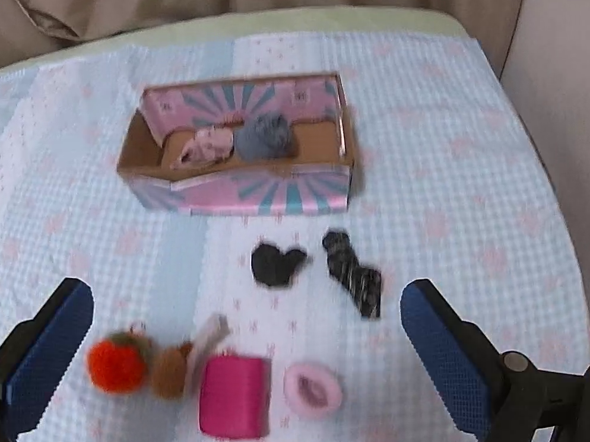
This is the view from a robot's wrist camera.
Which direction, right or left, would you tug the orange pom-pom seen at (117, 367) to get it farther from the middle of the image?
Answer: Left
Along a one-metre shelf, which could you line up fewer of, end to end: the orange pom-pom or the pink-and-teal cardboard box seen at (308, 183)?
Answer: The pink-and-teal cardboard box
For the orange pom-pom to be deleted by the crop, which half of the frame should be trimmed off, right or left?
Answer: Left
